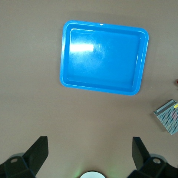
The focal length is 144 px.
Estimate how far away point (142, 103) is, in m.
0.632
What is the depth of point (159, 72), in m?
0.600
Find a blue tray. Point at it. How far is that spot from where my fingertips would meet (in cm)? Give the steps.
Where the fingertips would meet: at (90, 144), depth ≈ 16.4 cm
Blue tray: at (103, 57), depth ≈ 59.7 cm
Forward = object depth - fingertip depth = 59.7 - 16.4 = 43.3 cm
Right of the fingertips ≈ 2.9 cm
Down from the fingertips ≈ -19.9 cm
Distance = √(forward² + right² + down²) = √(43.3² + 2.9² + (-19.9)²) = 47.7 cm
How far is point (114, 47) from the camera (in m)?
0.587
